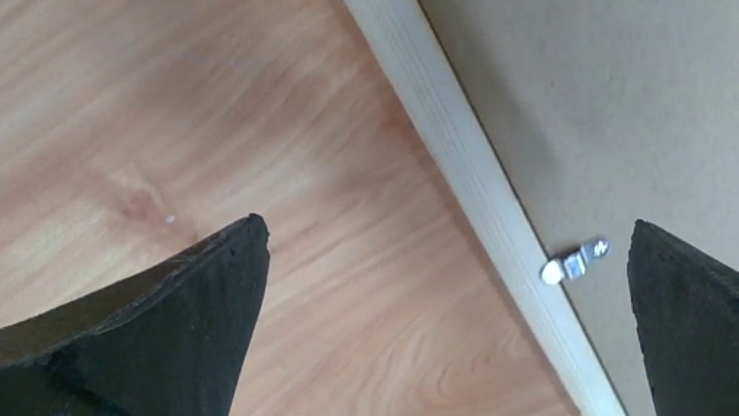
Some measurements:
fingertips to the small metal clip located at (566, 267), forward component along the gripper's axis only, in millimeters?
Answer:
25 mm.
